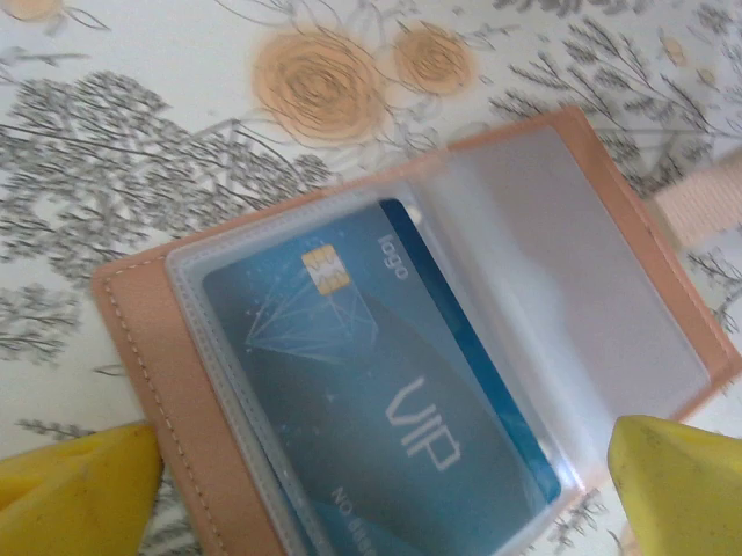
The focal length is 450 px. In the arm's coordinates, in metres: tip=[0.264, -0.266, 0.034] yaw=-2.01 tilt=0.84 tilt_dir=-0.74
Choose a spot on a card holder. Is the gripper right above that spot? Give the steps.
Card holder: at (145, 336)
Spot straight below the gripper: (373, 443)
Error right in the image ≈ -0.050 m
Error up in the image ≈ 0.023 m
Image right, in the arm's axes = (cos(yaw), sin(yaw)) = (cos(-2.01), sin(-2.01)) = (-0.425, -0.905)
Image up, in the arm's axes = (-sin(yaw), cos(yaw)) = (0.905, -0.425)
Move = error right · image right + error up · image up = -0.050 · (-0.425, -0.905) + 0.023 · (0.905, -0.425) = (0.042, 0.035) m
Goal = tip + move = (0.264, -0.266) + (0.042, 0.035) = (0.306, -0.231) m
Distance to move = √(0.042² + 0.035²) = 0.055 m
Lined up (within 0.02 m)? 0.055 ≥ 0.02, so no
